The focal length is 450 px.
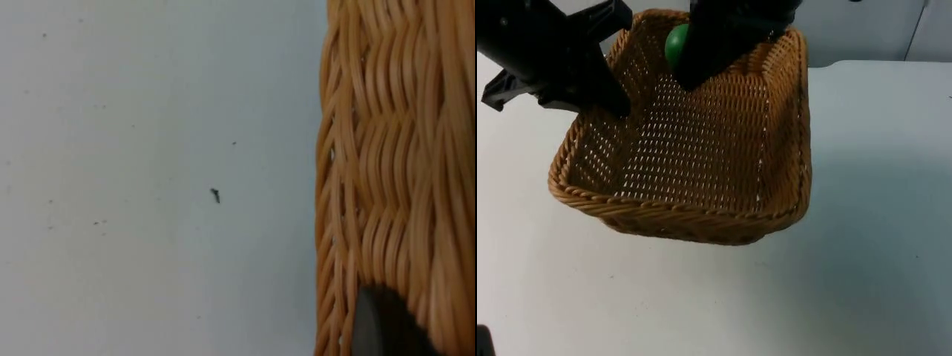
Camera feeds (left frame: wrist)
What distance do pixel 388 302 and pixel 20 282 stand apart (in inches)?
6.72

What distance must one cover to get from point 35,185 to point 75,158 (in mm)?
22

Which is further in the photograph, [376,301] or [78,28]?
[78,28]

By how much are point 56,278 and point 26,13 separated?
0.123 metres

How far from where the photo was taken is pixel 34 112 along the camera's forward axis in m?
0.209

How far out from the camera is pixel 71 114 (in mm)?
216

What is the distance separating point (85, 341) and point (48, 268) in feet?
0.132

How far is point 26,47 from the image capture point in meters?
0.207

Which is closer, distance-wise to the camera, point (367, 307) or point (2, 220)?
point (367, 307)

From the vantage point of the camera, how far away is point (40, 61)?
21.0cm

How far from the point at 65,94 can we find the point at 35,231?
65 millimetres

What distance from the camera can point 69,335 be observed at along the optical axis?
0.721 feet

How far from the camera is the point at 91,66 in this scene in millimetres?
219

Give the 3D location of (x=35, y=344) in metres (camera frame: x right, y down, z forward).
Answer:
(-0.095, 0.073, 0.213)

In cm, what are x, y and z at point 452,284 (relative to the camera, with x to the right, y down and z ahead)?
(4.2, 1.9, 9.0)

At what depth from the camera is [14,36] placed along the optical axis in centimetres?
20.5

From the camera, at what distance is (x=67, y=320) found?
0.219 meters

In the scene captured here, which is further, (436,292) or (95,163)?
(95,163)

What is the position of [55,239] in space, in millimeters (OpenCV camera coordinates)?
(-87, 25, 215)

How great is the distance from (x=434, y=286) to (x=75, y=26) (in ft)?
0.639

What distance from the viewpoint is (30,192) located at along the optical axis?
0.209 meters
